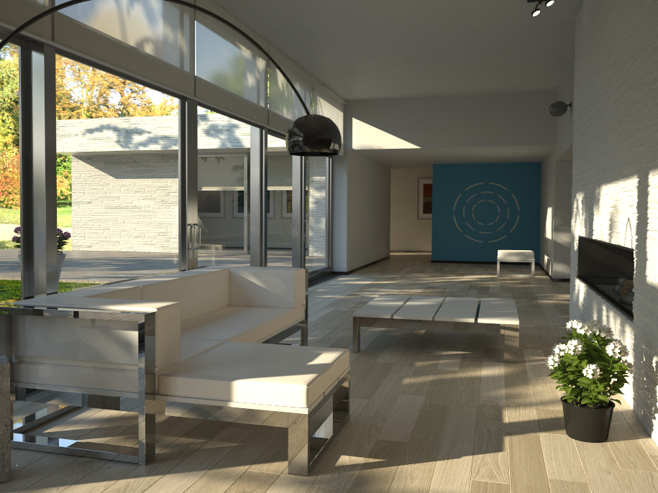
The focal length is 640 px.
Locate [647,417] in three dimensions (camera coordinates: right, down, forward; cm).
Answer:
(158, 85, 321)

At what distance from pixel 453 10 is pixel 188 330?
13.8 feet

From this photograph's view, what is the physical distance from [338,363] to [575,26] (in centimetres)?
496

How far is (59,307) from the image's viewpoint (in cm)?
284

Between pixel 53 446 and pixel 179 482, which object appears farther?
pixel 53 446

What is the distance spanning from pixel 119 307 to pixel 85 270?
64.1 inches

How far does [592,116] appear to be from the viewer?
5195 millimetres

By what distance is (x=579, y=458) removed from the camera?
2836 millimetres

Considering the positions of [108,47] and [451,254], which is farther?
[451,254]

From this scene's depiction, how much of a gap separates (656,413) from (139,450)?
2.36m

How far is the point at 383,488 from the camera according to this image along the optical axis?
8.20 ft

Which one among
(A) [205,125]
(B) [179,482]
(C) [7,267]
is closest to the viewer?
(B) [179,482]

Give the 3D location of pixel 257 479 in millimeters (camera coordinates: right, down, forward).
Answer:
(-289, 935, 2566)

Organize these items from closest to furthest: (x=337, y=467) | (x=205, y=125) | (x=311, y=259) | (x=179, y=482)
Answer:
(x=179, y=482), (x=337, y=467), (x=205, y=125), (x=311, y=259)

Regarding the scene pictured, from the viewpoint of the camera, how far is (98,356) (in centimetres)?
282

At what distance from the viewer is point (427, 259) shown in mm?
15448

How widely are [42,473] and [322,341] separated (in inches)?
117

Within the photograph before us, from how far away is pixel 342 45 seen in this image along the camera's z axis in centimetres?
747

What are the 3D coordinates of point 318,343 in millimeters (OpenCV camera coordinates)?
(-90, 799, 5283)

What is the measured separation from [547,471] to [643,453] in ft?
1.77

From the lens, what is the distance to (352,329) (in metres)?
5.92

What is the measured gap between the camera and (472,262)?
14044 mm

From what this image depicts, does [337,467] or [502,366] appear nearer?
[337,467]
